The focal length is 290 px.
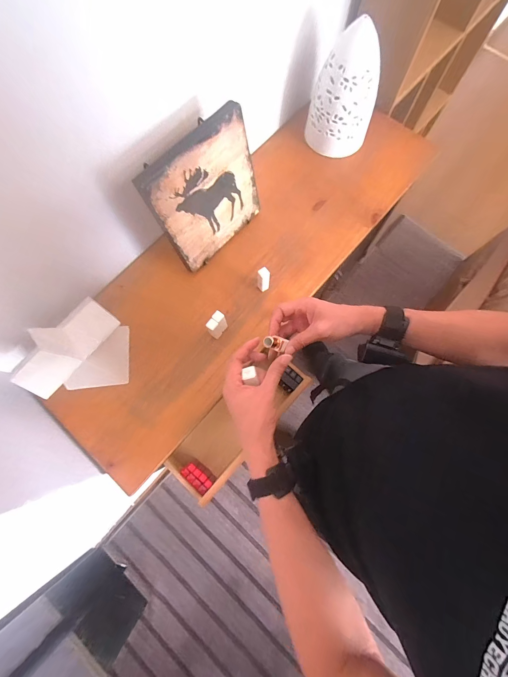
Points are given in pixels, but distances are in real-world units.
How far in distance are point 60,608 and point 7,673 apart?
25.6cm

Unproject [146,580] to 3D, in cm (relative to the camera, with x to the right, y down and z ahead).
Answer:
(-48.4, 109.0, 130.3)

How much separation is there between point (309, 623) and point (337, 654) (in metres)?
0.032

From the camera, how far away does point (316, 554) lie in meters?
0.352

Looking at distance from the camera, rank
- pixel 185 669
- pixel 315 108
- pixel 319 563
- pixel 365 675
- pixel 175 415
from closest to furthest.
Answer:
1. pixel 365 675
2. pixel 319 563
3. pixel 175 415
4. pixel 315 108
5. pixel 185 669

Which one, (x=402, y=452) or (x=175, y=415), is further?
(x=175, y=415)

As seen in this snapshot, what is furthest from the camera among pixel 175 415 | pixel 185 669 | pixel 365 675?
pixel 185 669

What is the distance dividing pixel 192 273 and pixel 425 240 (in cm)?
167.8

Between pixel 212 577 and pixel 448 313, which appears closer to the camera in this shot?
pixel 448 313

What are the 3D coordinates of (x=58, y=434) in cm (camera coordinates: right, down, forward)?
(-41.5, 20.6, 61.8)

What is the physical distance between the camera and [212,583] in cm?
130.1

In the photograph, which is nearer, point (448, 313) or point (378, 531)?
point (378, 531)

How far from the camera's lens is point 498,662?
0.454ft

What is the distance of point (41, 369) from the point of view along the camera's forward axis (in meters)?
0.534

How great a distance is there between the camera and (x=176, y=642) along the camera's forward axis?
4.136 ft

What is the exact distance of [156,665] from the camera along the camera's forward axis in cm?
124.1

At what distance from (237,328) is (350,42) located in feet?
2.265

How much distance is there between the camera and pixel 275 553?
13.47 inches

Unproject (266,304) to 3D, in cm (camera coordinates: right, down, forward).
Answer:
(3.0, -8.6, 72.1)

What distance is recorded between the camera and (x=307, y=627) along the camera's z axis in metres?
0.296

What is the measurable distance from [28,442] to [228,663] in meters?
1.410

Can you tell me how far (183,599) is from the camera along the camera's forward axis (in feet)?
4.249

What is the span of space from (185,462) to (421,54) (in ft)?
5.740
